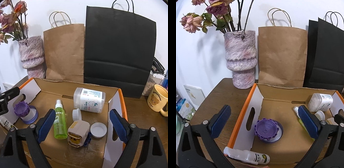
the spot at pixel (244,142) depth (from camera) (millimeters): 129
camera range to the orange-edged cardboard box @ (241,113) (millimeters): 156
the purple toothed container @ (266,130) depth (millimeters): 150
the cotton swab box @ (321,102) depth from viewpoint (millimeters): 185
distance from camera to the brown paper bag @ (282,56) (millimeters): 285
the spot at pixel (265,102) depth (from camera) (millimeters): 272
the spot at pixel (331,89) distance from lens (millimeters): 262
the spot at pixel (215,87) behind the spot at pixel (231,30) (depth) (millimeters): 133
